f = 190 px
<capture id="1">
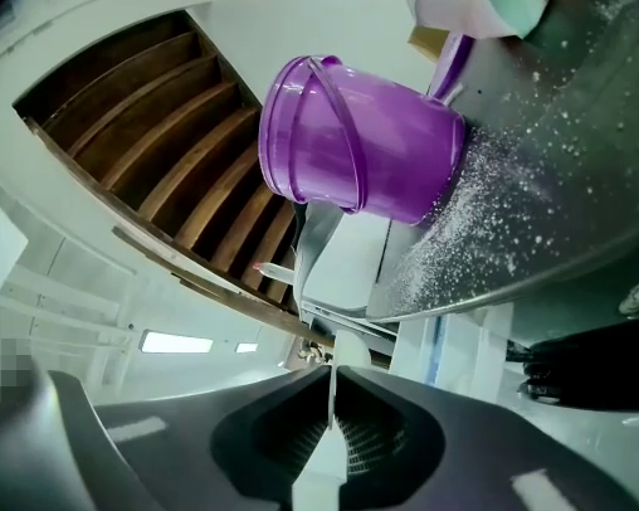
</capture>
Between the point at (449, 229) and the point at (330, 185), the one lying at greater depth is the point at (330, 185).
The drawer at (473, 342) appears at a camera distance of 12.1 cm.
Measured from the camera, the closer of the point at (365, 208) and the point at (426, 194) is the point at (426, 194).
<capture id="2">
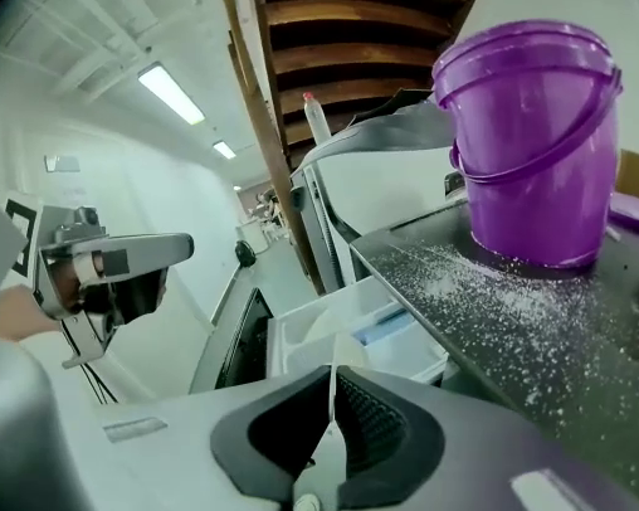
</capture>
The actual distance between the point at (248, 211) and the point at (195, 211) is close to 183.3 cm.
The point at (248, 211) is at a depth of 436.7 cm.
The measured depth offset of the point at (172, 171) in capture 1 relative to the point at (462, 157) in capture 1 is 84.5 cm.
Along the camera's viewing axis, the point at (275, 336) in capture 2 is 20.5 cm out.
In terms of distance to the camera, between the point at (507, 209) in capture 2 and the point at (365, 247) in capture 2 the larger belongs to the point at (365, 247) in capture 2.
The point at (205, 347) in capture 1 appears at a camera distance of 217.1 cm.
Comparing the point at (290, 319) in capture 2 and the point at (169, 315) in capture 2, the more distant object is the point at (169, 315) in capture 2.
